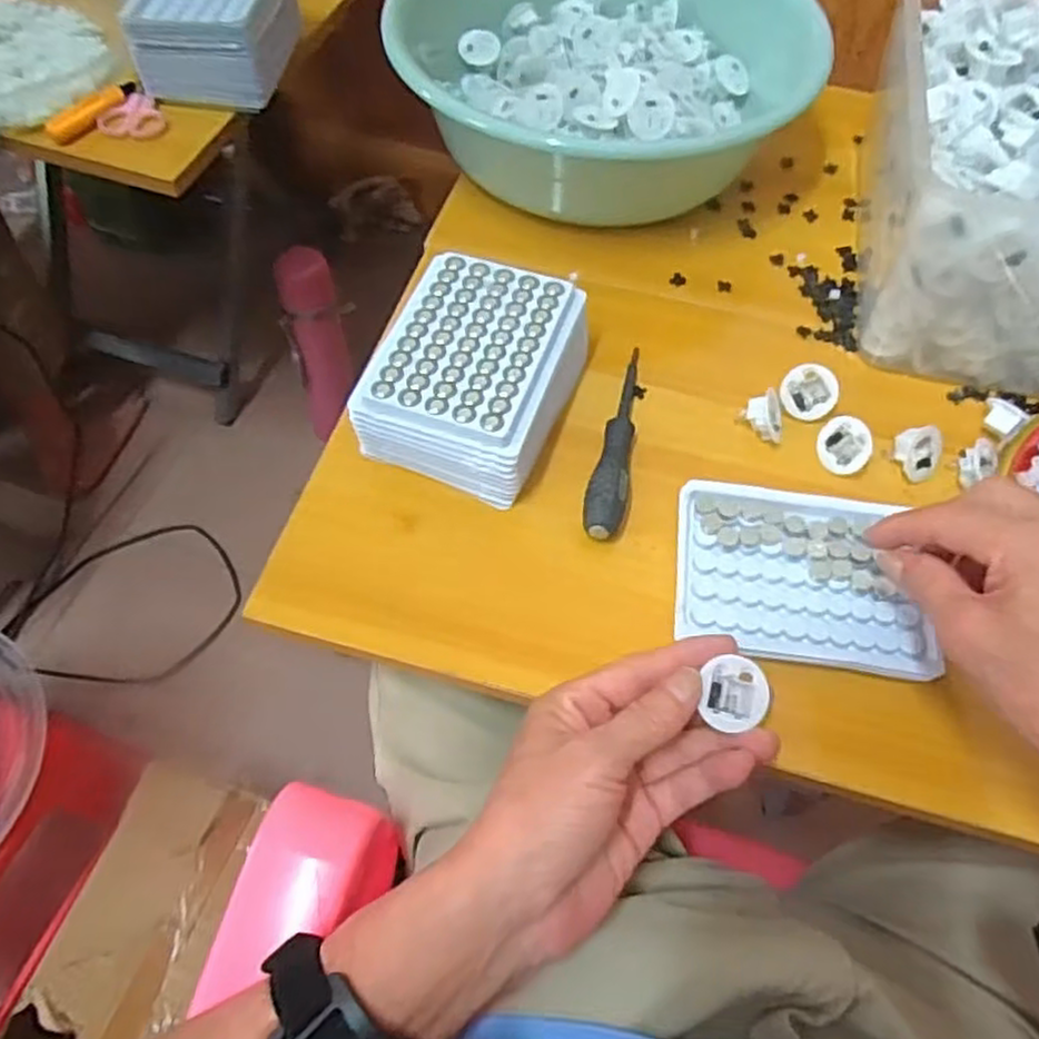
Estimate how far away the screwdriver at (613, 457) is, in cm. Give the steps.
Edges: (637, 348), (598, 541)
Real size parallel to the image plane ≈ 11.6 cm
Size in pixels = √((637 - 598)² + (541 - 348)²) = 197 px
Focal length ≈ 800 px
Distance from the camera = focal length × real size / size in pixels = 800 × 11.6 / 197 = 47.1 cm
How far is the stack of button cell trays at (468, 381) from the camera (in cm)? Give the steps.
Edges: (526, 271), (419, 475)
Real size parallel to the image plane ≈ 13.5 cm
Size in pixels = √((526 - 419)² + (475 - 271)²) = 230 px
Distance from the camera = focal length × real size / size in pixels = 800 × 13.5 / 230 = 47.0 cm
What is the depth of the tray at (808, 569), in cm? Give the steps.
Edges: (674, 614), (940, 652)
Real size parallel to the image plane ≈ 14.0 cm
Size in pixels = √((940 - 674)² + (652 - 614)²) = 269 px
Distance from the camera = focal length × real size / size in pixels = 800 × 14.0 / 269 = 41.6 cm
